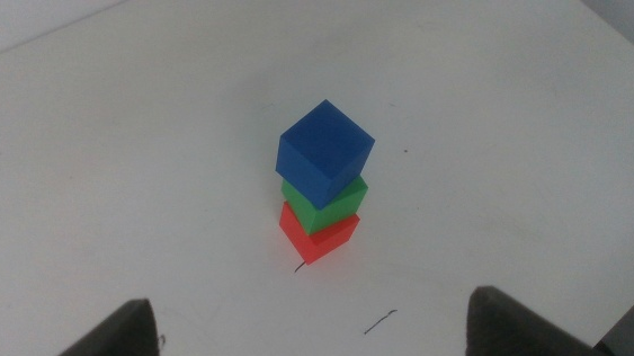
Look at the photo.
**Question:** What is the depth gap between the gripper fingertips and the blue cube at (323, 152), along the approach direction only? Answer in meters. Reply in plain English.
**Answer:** The axial distance from the jaws to the blue cube at (323, 152) is 0.247 meters.

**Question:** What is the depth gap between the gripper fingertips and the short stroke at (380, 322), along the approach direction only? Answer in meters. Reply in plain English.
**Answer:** The axial distance from the jaws to the short stroke at (380, 322) is 0.286 meters.

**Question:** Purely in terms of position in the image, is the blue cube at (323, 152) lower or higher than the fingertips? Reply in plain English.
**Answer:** The blue cube at (323, 152) is higher in the image.

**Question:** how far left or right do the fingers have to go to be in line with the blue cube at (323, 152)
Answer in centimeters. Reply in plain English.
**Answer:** The lateral offset of the blue cube at (323, 152) from the gripper fingertips is 1.4 centimeters to the right.

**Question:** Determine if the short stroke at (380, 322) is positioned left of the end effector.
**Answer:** Nope

